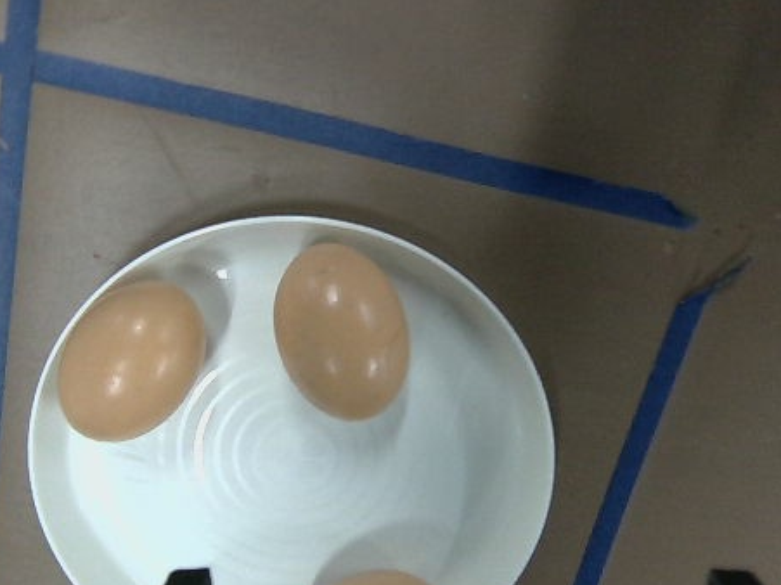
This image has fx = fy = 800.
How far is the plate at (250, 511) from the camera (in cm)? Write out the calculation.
Real span ~ 18.8 cm
Edges: (40, 526), (537, 375)
Apparent span = sqrt((537 - 40)**2 + (526 - 375)**2) = 519 px
Depth = focal length * real span / apparent span = 800 * 18.8 / 519 = 29.0 cm
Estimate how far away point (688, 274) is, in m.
0.283
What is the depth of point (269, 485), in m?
0.302
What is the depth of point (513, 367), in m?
0.282
